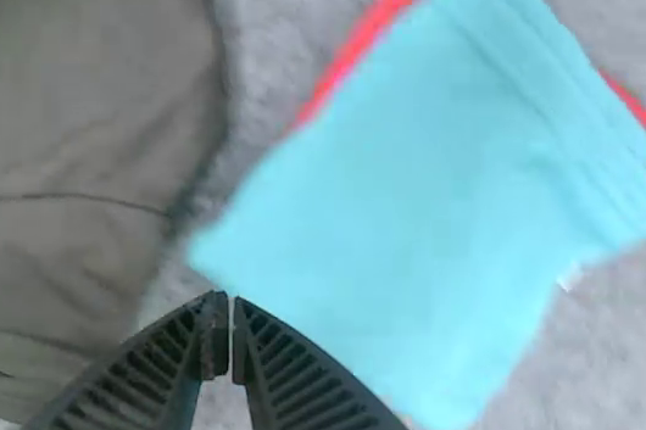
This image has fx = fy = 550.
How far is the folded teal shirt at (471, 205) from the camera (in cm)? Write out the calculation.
Actual size ≈ 13.7 cm
Edges: (317, 87), (569, 280)
Size in the image = √((569 - 317)² + (280 - 87)²) = 317 px
Distance = focal length · actual size / size in the image = 550 · 13.7 / 317 = 23.8 cm
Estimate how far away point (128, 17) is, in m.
0.230
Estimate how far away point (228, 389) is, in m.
0.275
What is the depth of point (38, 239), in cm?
24.5
